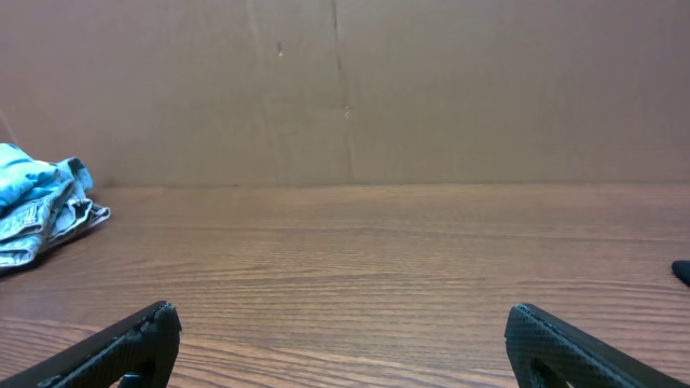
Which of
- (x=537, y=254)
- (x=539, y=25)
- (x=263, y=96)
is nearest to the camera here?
(x=537, y=254)

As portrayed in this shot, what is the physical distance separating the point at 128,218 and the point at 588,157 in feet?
2.592

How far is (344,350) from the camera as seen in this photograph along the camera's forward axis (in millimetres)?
317

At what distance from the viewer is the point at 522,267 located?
39.2 cm

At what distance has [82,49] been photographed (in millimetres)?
670

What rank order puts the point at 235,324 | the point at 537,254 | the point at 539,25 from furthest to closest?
the point at 539,25 > the point at 537,254 > the point at 235,324

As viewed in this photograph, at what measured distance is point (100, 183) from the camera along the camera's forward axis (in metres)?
0.811

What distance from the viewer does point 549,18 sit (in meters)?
0.484

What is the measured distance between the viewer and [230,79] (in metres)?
0.628

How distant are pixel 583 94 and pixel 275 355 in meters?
0.549

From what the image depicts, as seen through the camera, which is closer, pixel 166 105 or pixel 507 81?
pixel 507 81

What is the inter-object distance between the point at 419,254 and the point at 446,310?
0.323 ft

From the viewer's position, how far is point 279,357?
12.50 inches

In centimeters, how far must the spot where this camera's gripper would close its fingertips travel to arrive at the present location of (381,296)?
29.4

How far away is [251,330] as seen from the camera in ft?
1.154

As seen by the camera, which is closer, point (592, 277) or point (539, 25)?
point (592, 277)

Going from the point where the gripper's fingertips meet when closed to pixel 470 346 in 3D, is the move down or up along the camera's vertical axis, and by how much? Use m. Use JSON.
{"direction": "down", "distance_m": 0.101}

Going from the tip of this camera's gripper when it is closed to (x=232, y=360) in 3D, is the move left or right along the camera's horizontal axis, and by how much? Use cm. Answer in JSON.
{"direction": "left", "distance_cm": 10.0}

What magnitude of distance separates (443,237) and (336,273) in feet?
0.498

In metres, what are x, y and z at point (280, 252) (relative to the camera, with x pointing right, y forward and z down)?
(-0.083, 0.474, 0.081)

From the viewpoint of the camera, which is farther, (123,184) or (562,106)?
(123,184)

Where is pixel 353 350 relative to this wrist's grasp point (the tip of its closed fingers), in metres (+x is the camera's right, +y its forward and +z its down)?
(0.010, 0.221, 0.109)

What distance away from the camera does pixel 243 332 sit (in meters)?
0.350

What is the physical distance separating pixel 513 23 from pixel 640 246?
13.19 inches

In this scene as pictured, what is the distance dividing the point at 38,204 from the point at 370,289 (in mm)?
531

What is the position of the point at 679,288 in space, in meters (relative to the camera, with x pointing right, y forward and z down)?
(0.330, 0.339, 0.093)

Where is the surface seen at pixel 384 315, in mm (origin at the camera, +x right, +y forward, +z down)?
(43, 350, 123)
